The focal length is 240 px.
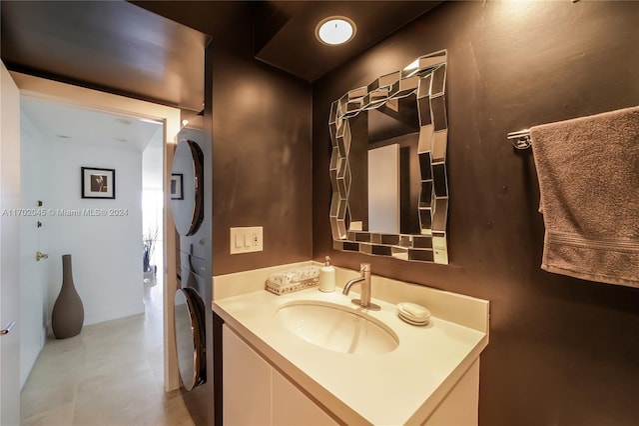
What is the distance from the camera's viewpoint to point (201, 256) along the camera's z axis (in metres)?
1.32

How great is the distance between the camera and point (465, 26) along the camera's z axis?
0.88 m

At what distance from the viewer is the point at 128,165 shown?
3.14 metres

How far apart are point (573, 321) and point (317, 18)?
1.38 m

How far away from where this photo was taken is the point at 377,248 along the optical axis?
3.78 ft

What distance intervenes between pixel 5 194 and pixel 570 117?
221 cm

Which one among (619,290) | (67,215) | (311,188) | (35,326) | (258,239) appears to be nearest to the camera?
(619,290)

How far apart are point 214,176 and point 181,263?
90 centimetres

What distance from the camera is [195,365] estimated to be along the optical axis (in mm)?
1278

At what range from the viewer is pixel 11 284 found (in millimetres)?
1214

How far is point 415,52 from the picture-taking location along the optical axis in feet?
3.32

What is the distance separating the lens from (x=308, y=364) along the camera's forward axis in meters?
0.65

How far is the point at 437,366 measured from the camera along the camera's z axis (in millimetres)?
649

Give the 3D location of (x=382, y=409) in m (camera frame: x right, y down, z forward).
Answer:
(0.13, 0.40, 0.50)

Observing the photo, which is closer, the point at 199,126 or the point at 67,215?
the point at 199,126

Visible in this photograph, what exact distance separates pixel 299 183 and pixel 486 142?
934 mm

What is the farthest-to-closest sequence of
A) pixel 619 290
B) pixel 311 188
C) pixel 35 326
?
pixel 35 326 → pixel 311 188 → pixel 619 290

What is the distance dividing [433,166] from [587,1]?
0.57 meters

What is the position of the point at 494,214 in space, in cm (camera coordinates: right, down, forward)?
(60, 1, 82)

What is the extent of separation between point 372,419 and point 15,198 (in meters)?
1.91

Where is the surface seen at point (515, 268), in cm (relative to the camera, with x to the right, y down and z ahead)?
(64, 18, 78)

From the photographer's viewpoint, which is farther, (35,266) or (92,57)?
(35,266)
